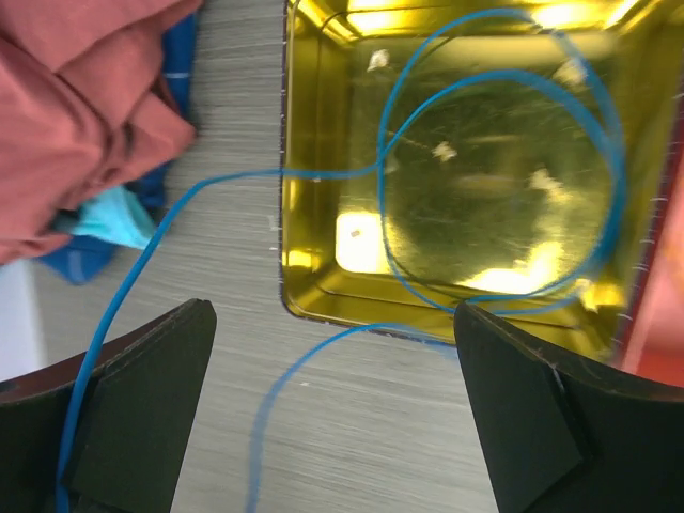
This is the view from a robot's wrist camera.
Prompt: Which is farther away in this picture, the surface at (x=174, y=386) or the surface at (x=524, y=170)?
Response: the surface at (x=524, y=170)

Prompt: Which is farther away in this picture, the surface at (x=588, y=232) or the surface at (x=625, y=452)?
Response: the surface at (x=588, y=232)

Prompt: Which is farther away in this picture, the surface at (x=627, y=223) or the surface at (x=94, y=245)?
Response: the surface at (x=94, y=245)

